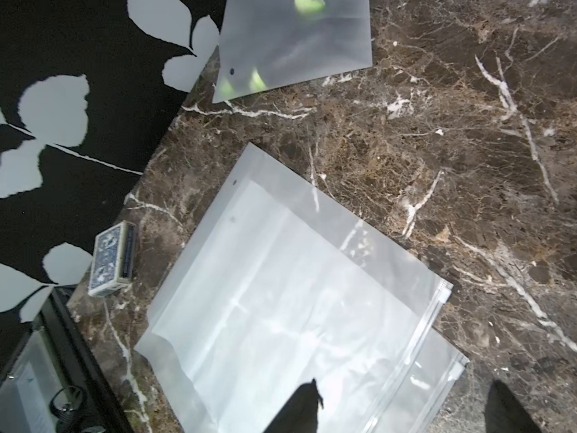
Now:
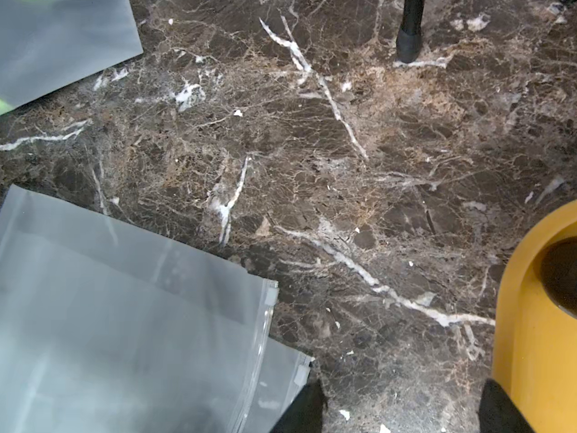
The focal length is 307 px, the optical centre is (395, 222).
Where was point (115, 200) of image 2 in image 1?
[323, 176]
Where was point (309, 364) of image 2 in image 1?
[465, 364]
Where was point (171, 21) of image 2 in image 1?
[395, 43]
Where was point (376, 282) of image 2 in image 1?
[543, 315]
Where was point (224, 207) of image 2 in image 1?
[412, 207]
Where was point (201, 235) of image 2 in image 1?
[387, 224]
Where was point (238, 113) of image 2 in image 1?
[439, 131]
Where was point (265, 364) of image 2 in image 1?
[423, 348]
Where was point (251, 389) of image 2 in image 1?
[407, 365]
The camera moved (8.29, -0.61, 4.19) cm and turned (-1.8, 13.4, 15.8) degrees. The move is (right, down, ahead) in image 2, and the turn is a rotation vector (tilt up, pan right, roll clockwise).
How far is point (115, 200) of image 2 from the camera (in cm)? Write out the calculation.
Same point in image 1: (323, 176)
Lens distortion: small
Corrected for the turn = (323, 176) rotated by (1.8, -13.4, -15.8) degrees = (229, 195)
Parallax in x = 229 − 115 = 114 px
Pixels from centre = 229 − 395 = -166 px
Depth = (focal length × move right − pixels from centre × move ahead) / parallax = (307 × 8.29 − (-166) × 4.19) / 114 = (2545.03 − (-695.54)) / 114 = 3240.57 / 114 = 28.4 cm
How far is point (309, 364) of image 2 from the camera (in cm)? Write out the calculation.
Same point in image 1: (465, 364)
Lens distortion: small, but non-square pixels can throw off triangulation
Estimated depth ≈ 21.6 cm
